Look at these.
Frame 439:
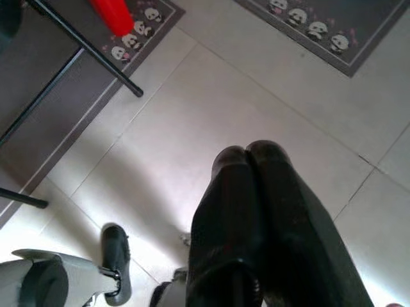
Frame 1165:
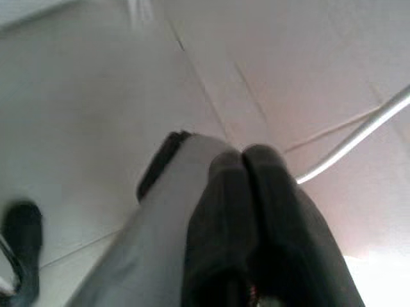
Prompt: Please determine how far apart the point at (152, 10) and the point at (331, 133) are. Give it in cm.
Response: 44.4 centimetres

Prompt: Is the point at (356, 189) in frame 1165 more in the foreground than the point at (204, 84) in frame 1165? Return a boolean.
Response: true

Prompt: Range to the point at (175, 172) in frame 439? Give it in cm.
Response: 67.0 centimetres

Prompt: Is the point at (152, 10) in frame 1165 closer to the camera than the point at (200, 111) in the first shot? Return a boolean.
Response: true

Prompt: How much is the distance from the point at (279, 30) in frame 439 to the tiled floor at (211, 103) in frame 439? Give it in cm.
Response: 27.3 centimetres

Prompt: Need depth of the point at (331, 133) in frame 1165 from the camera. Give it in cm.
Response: 46.8 centimetres

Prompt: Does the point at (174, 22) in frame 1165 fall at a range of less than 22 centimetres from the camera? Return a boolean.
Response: false

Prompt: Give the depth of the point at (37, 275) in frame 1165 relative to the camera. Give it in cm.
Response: 47.9 centimetres

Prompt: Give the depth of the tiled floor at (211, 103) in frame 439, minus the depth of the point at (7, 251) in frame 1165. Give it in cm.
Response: 22.1 centimetres

